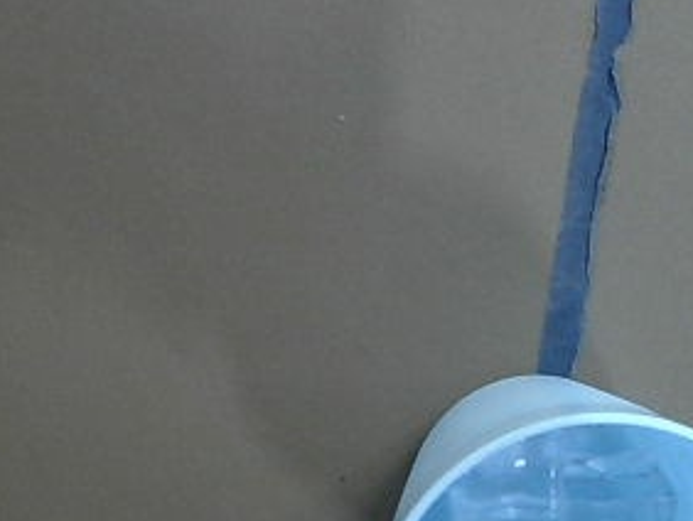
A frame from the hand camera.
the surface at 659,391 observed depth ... 10.5 inches.
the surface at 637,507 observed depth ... 10.0 inches.
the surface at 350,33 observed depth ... 10.2 inches.
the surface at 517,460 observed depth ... 10.3 inches.
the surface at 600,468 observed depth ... 10.2 inches.
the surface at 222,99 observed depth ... 10.3 inches.
